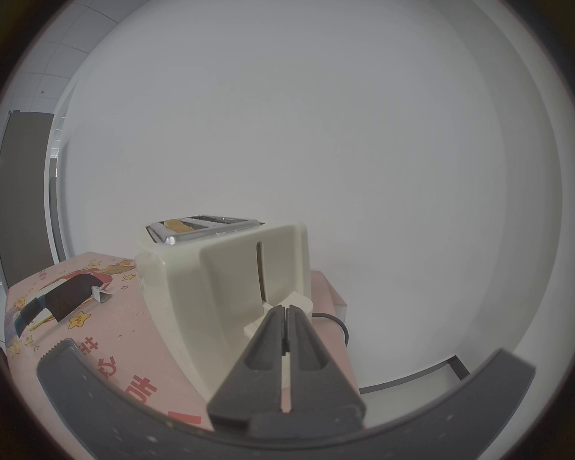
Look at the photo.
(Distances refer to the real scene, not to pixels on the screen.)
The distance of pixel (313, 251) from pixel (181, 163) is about 38.6 cm.
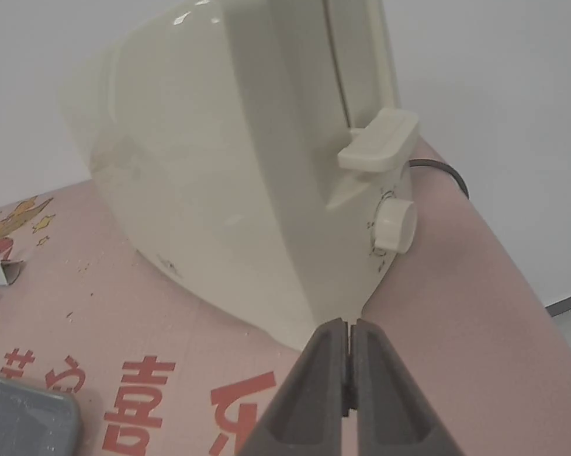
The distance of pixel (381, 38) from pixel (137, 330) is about 22.3 cm.
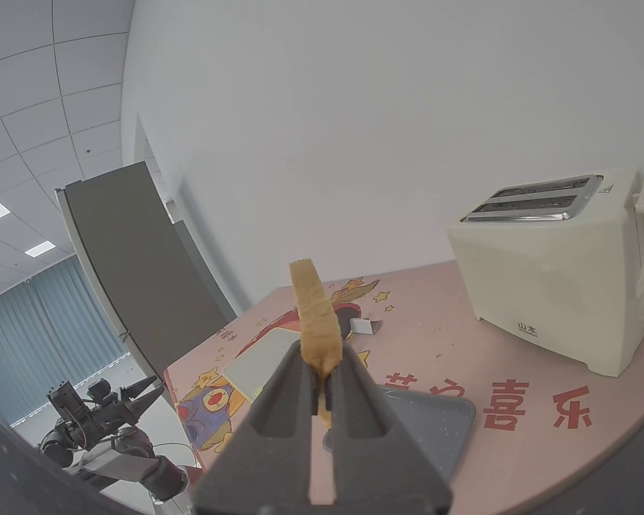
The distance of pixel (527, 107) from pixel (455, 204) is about 20.8 cm.
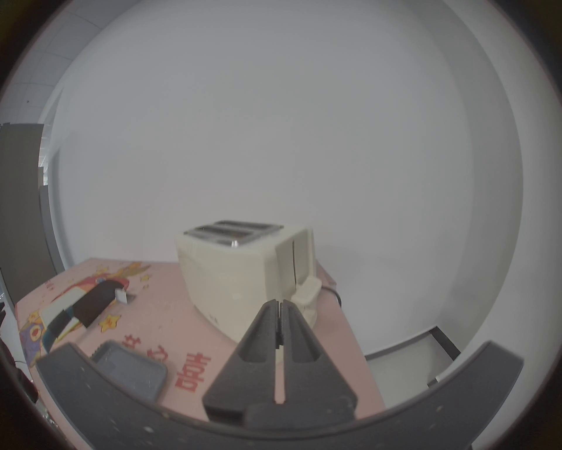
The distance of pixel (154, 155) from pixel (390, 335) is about 126.5 cm.
